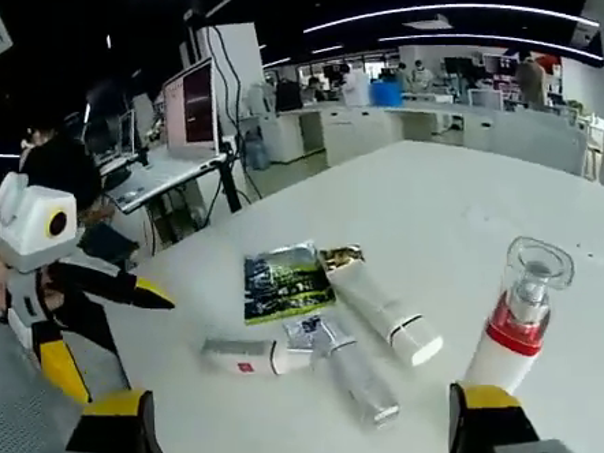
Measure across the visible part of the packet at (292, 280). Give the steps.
True size ≈ 11.5 cm
Endpoints: (245, 291), (325, 273)
Size in the image = sqrt((325 - 245)^2 + (291 - 273)^2) = 82 px
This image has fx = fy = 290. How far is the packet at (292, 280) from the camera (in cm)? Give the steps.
Depth = focal length * true size / size in the image = 290 * 11.5 / 82 = 40.7 cm
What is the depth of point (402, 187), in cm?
62.5
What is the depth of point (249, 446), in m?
0.210
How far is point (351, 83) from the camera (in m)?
2.501
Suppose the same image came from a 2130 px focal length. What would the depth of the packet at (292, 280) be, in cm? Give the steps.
Depth = focal length * true size / size in the image = 2130 * 11.5 / 82 = 298.7 cm
